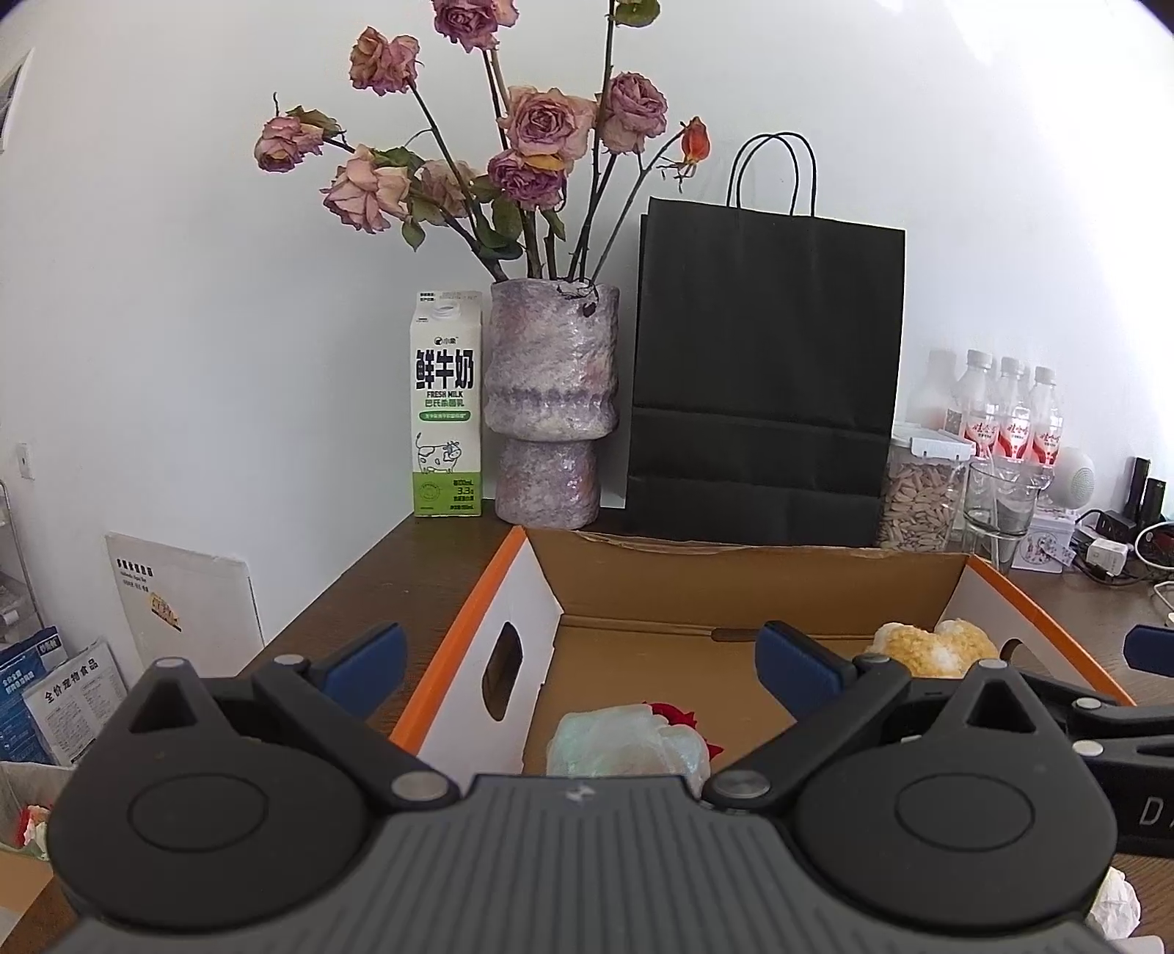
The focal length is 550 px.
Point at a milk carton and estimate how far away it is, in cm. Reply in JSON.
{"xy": [447, 403], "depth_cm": 53.2}
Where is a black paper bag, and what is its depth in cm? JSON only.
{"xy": [764, 381], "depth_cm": 47.9}
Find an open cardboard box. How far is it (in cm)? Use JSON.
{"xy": [734, 580], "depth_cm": 34.9}
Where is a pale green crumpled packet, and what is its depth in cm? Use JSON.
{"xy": [624, 740], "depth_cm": 17.0}
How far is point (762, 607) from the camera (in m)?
0.353
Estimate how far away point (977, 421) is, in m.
0.504
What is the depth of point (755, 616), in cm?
35.6
